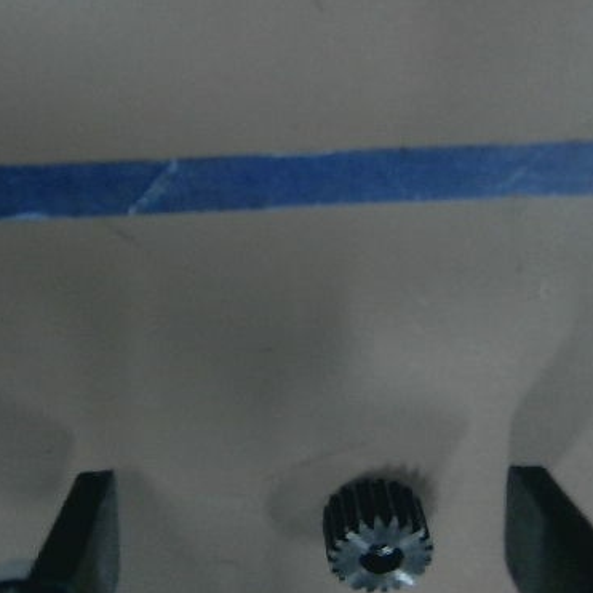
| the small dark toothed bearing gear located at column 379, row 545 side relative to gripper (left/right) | right |
